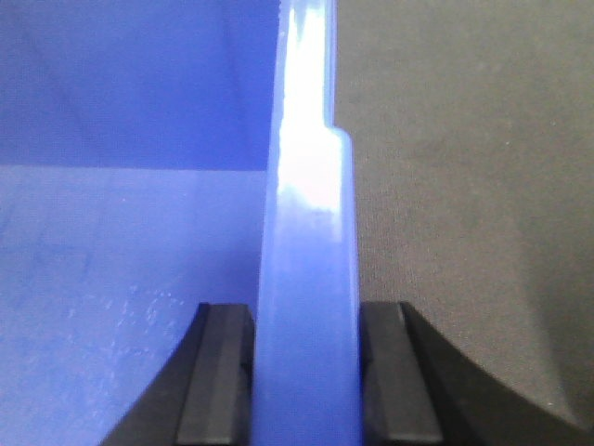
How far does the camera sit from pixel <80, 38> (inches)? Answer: 9.0 in.
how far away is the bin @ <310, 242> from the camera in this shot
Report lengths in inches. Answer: 4.2 in.
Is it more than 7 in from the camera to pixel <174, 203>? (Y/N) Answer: Y.
